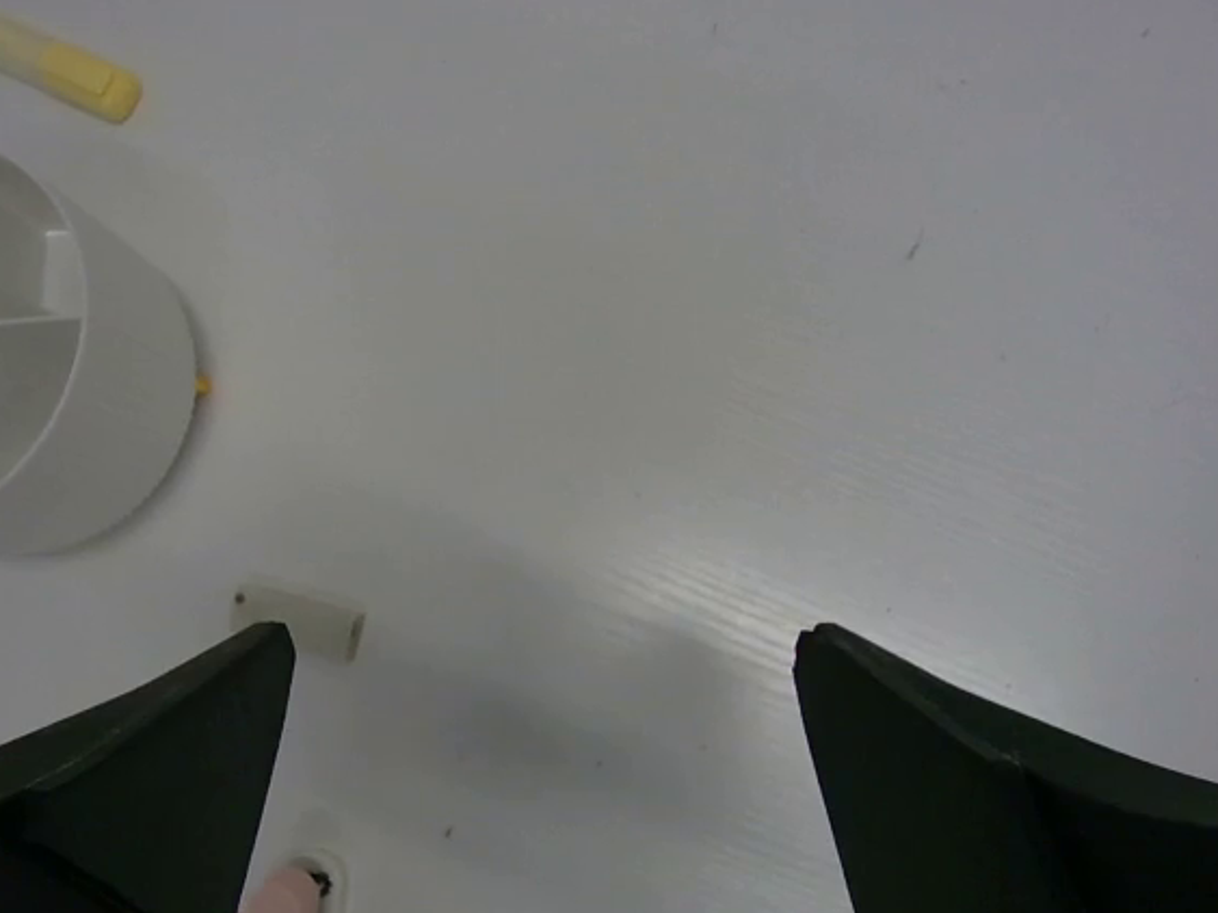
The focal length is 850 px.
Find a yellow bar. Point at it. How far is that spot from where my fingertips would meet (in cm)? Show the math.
Where the fingertips would meet: at (540, 645), depth ~ 14.9 cm
Yellow bar: at (42, 61), depth ~ 40.4 cm
Ahead = object depth - fingertip depth = 40.4 - 14.9 = 25.5 cm
Right of the fingertips ~ -24.5 cm
Down from the fingertips ~ -24.3 cm
Straight-line distance = sqrt(ahead**2 + right**2 + down**2) = sqrt(25.5**2 + (-24.5)**2 + (-24.3)**2) = 42.9 cm
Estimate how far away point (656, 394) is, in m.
0.35
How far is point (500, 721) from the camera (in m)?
0.34
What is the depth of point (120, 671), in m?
0.36
